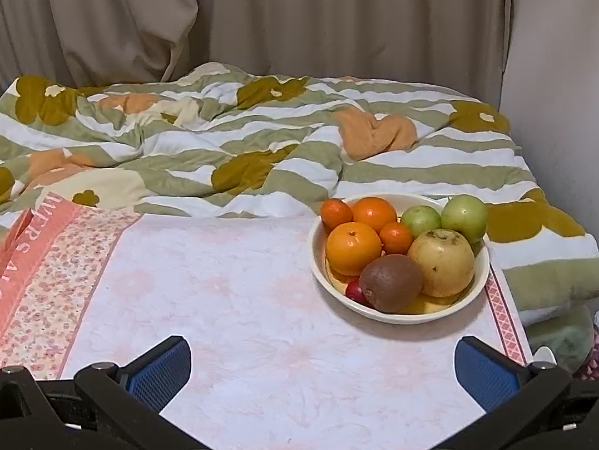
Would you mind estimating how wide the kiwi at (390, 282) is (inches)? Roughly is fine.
approximately 2in
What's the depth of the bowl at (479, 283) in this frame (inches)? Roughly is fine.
approximately 16in
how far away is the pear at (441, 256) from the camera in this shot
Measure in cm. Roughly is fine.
approximately 40cm
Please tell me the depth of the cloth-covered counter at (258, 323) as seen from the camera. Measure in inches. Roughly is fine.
approximately 16in
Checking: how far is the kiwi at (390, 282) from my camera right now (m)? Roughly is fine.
approximately 0.37m
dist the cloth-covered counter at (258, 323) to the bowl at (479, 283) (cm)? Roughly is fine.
approximately 23cm
